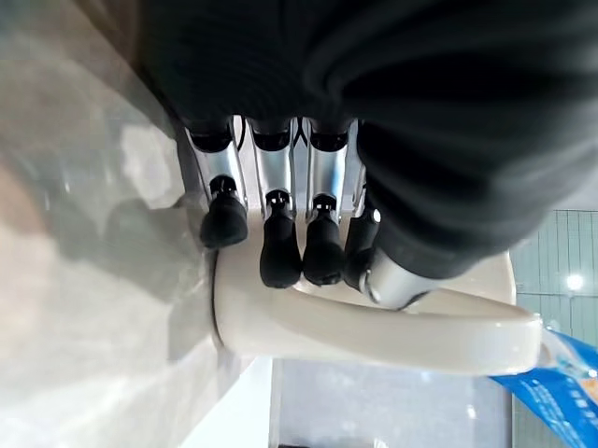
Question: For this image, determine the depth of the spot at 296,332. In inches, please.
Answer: 6.5 in from the camera.

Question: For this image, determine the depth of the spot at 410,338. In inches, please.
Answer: 6.0 in from the camera.

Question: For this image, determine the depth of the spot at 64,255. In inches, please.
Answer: 3.2 in from the camera.

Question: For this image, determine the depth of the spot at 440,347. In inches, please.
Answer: 5.9 in from the camera.

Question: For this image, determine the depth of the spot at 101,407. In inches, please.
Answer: 4.0 in from the camera.

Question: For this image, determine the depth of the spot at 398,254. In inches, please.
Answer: 3.3 in from the camera.

